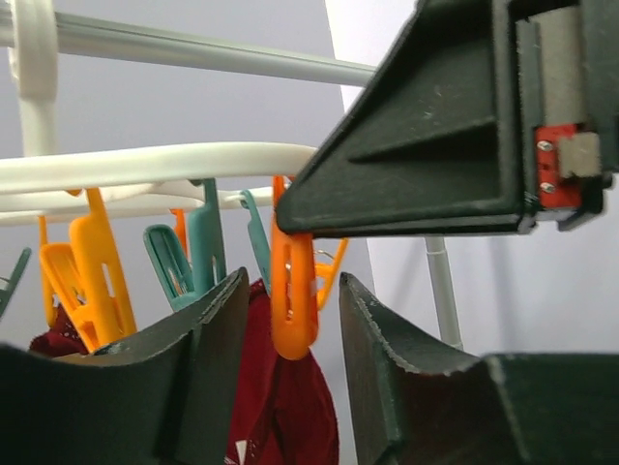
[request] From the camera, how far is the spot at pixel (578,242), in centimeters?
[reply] Around 44.3 centimeters.
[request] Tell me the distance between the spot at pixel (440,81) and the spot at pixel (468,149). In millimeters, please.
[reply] 22 millimeters
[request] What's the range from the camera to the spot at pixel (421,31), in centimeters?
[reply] 10.9 centimeters or so.
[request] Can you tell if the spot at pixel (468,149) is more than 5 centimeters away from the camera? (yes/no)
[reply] Yes
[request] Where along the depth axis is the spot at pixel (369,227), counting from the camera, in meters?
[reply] I'd estimate 0.120 meters.
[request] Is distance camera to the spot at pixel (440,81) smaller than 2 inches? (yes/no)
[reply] No
